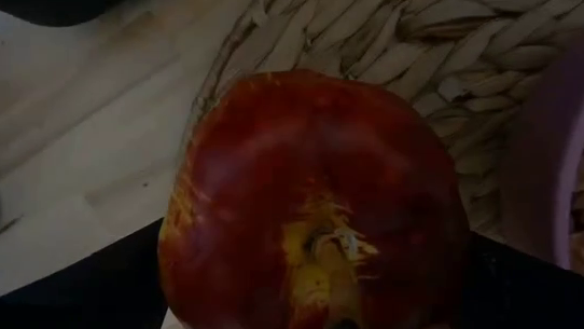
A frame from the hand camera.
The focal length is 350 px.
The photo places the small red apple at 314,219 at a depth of 2.7 inches.
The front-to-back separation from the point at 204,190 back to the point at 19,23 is 3.5 inches.
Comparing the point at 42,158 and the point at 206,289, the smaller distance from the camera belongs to the point at 206,289.
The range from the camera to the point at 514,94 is 6.0 inches.
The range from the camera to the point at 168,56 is 6.2 inches.
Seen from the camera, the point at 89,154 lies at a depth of 6.5 inches.
